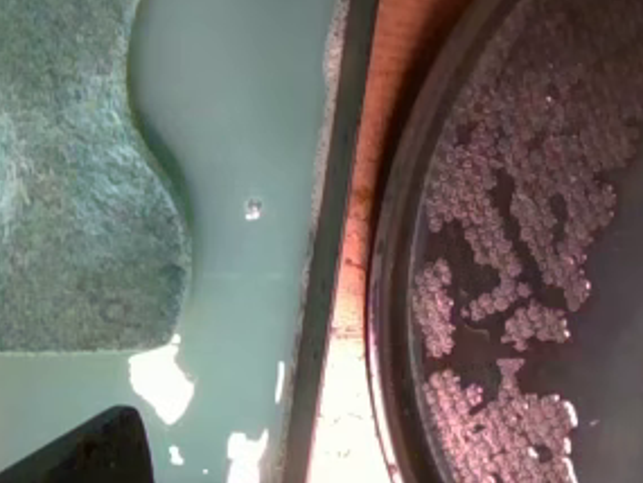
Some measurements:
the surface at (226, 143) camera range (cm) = 24.4
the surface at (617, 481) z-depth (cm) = 27.4
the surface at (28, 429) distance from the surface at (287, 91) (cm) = 14.0
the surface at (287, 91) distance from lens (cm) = 24.2
